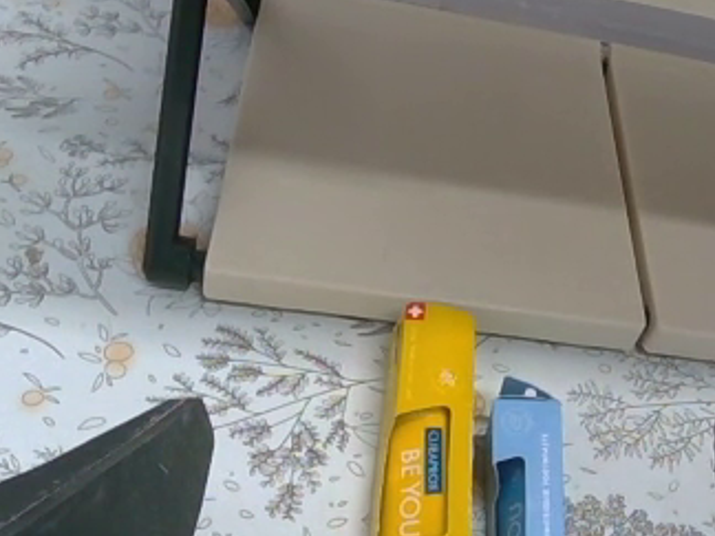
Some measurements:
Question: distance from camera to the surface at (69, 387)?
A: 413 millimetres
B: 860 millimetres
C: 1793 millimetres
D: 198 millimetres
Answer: A: 413 millimetres

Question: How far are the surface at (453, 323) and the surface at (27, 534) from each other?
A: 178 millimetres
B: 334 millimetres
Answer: B: 334 millimetres

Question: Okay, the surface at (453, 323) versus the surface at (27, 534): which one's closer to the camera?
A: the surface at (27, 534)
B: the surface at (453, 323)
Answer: A: the surface at (27, 534)

